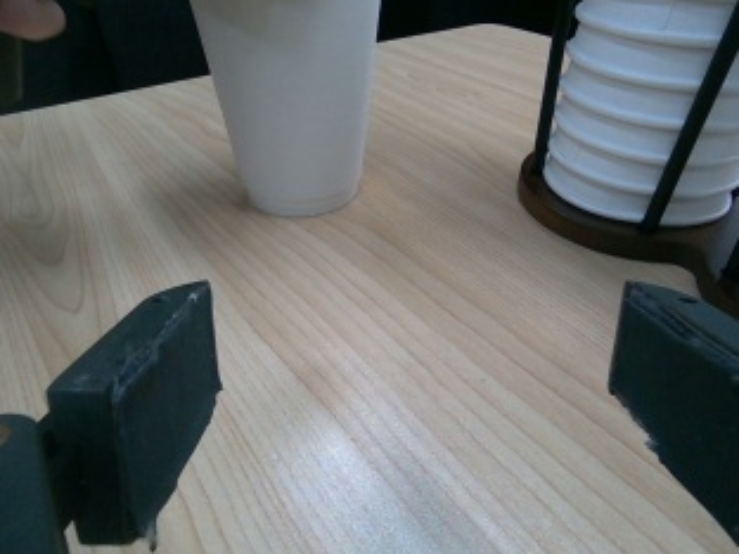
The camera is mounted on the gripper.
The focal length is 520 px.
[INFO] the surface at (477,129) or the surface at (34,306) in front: the surface at (34,306)
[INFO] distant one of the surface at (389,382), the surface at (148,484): the surface at (389,382)
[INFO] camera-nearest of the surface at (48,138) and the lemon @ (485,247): can't see any lemon
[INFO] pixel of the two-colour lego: no two-colour lego in view
